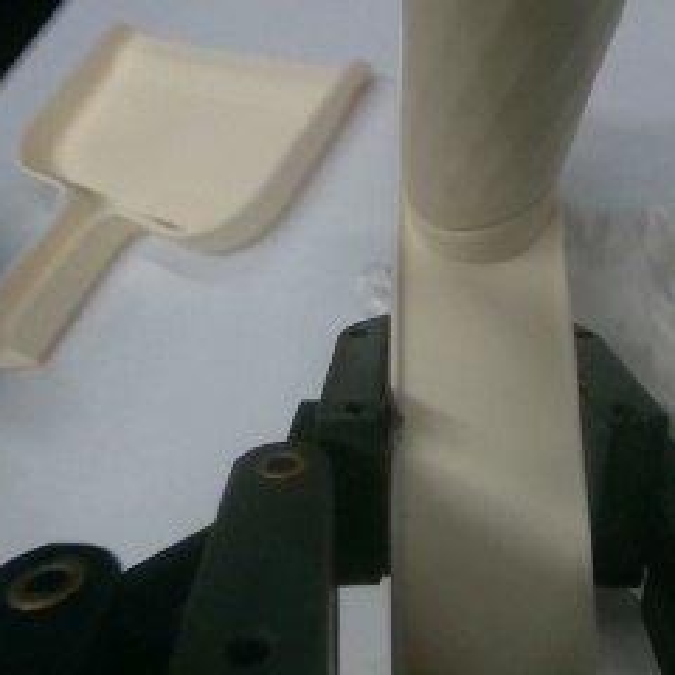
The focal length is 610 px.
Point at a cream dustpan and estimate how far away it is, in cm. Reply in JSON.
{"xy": [178, 133], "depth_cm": 28.8}
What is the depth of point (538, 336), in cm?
9.0
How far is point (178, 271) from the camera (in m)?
0.252
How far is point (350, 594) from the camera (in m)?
0.172
